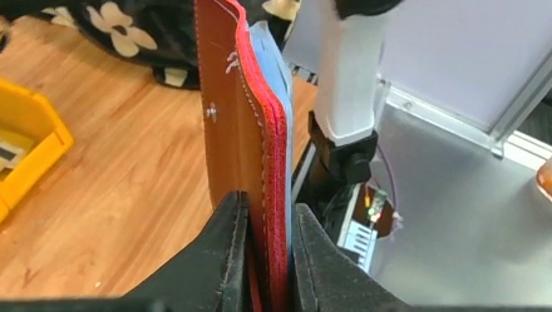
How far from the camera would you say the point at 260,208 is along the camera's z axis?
11.8 centimetres

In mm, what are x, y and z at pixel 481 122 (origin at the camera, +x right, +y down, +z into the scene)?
(363, -60, 956)

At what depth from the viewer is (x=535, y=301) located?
0.736 metres

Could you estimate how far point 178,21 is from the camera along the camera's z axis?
0.727m

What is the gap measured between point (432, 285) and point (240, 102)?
0.648 meters

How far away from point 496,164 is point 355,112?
1.441ft

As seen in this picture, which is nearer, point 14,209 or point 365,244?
point 14,209

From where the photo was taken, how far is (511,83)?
890 mm

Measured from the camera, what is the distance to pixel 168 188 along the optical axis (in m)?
0.688

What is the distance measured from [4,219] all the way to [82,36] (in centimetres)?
34.5

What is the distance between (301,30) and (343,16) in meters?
0.489

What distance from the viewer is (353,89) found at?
0.558 meters

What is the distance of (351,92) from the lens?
22.03 inches

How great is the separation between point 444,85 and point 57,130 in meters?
0.636

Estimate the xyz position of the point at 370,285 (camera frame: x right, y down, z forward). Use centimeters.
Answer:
(1.5, 2.1, 8.8)

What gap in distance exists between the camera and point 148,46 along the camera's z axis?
30.66 inches

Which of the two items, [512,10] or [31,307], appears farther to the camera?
[512,10]

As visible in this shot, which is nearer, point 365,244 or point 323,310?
point 323,310

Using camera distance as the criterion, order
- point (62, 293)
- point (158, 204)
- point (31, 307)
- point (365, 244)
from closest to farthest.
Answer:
point (31, 307) < point (62, 293) < point (158, 204) < point (365, 244)

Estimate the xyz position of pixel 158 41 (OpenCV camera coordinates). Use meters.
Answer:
(-0.166, -0.162, 0.762)

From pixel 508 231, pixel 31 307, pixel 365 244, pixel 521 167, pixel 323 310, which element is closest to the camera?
pixel 31 307

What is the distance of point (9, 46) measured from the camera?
30.48 inches

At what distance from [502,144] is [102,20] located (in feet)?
2.258
